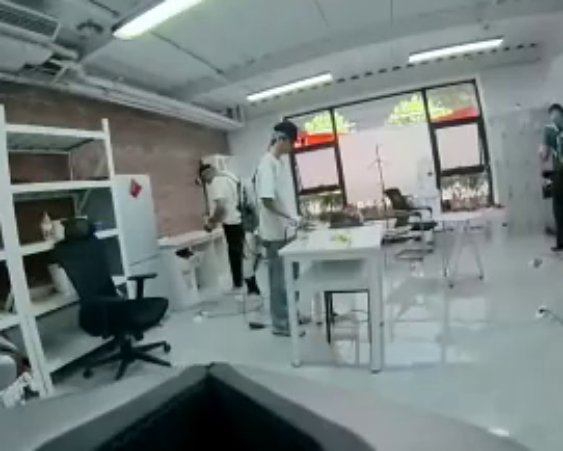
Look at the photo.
Seen from the camera, pixel (71, 30) lies at a depth of 2.1m.
Between pixel (77, 71) and pixel (325, 77), the greater distance from the camera belongs to pixel (325, 77).
The z-distance from the camera to pixel (208, 84) is 4.0m.
